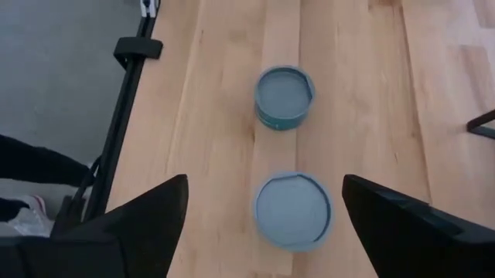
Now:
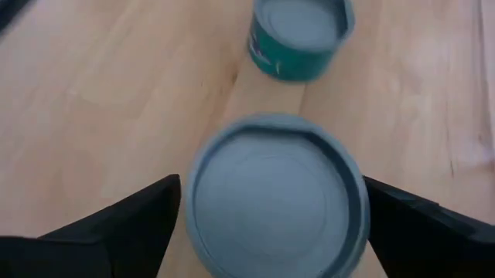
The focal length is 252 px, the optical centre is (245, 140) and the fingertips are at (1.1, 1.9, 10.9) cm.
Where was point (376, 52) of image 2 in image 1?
[336, 92]
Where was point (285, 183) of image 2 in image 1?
[295, 199]
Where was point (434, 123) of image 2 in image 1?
[381, 132]
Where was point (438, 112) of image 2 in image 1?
[383, 123]
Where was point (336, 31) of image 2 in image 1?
[306, 98]
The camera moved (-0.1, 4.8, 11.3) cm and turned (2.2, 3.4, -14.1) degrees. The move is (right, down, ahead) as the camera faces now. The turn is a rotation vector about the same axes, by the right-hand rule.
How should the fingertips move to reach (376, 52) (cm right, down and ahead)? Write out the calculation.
In image 1: (336, 92)
Lens distortion: small
Corrected for the turn = (336, 92) rotated by (-2.2, -3.4, 14.1) degrees = (327, 124)
Disparity in y = 124 - 52 = 72 px
Pixels from centre = 124 - 140 = -16 px
Depth = (focal length · move down - pixels from centre · move ahead) / disparity = (252 · 4.8 - (-16) · 11.3) / 72 = (1209.6 - (-180.8)) / 72 = 1390.4 / 72 = 19.3 cm
Right of the camera = (x - centre x) · depth / focal length = (376 - 245) · 19.3 / 252 = 10.0 cm
Down from the camera = (y - centre y) · depth / focal length = (52 - 140) · 19.3 / 252 = -6.7 cm
Offset = (right, down, depth) - fingertips = (10.0, -6.7, 19.3) - (1.1, 1.9, 10.9) = (8.9, -8.6, 8.4) cm
Between the fingers? no
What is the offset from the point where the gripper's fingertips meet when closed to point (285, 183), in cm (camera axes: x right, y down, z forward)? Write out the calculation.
In image 1: (295, 199)
Lens distortion: small
Corrected for the turn = (295, 199) rotated by (-2.2, -3.4, 14.1) degrees = (263, 217)
Disparity in y = 217 - 183 = 34 px
Pixels from centre = 217 - 140 = 77 px
Depth = (focal length · move down - pixels from centre · move ahead) / disparity = (252 · 4.8 - 77 · 11.3) / 34 = (1209.6 - 870.1) / 34 = 339.5 / 34 = 10.0 cm
Right of the camera = (x - centre x) · depth / focal length = (285 - 245) · 10.0 / 252 = 1.6 cm
Down from the camera = (y - centre y) · depth / focal length = (183 - 140) · 10.0 / 252 = 1.7 cm
Offset = (right, down, depth) - fingertips = (1.6, 1.7, 10.0) - (1.1, 1.9, 10.9) = (0.5, -0.2, -0.9) cm
Between the fingers? yes
